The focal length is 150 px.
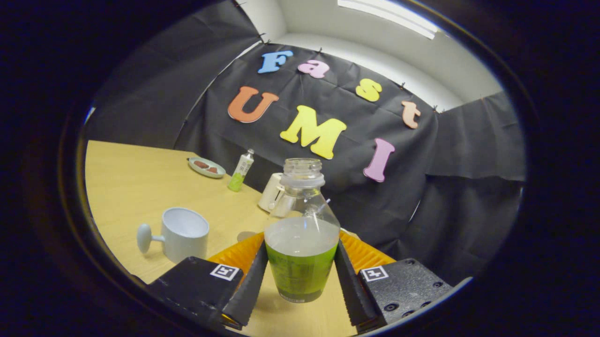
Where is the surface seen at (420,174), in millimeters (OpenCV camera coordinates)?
(851, 27, 865)

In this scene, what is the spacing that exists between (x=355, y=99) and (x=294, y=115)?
0.455 metres

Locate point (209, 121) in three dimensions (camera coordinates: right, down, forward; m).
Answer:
(-0.630, -0.379, 0.805)

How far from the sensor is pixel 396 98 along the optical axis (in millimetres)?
921

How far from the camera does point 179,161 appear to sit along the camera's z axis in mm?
524

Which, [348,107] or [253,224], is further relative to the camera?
[348,107]

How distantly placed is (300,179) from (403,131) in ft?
3.738

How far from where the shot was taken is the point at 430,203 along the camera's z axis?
2.309ft

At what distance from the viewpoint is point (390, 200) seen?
33.99 inches

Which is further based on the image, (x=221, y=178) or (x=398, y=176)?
(x=398, y=176)

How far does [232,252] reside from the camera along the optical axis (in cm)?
8.6

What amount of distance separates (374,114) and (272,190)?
0.884 m

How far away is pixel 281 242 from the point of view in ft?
0.309

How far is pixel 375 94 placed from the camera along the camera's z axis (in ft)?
2.983

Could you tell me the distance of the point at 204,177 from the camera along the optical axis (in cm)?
54.7

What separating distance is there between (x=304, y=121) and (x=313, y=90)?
299mm

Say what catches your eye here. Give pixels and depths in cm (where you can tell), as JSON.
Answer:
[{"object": "white pot", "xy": [272, 193], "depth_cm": 53.5}, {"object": "cup", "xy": [180, 234]}, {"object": "plate", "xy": [206, 167]}, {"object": "pale wooden table", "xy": [140, 182]}, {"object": "small bottle", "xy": [240, 171], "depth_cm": 58.7}]

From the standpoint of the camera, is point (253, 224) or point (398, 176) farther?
point (398, 176)
